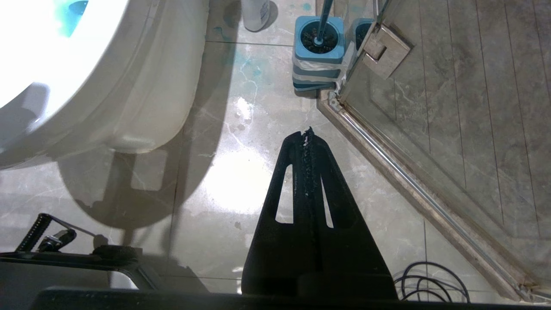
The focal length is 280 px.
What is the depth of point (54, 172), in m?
0.684
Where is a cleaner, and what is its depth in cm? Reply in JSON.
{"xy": [253, 18], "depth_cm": 71.8}
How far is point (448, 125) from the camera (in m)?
0.431
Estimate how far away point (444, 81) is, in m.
0.382
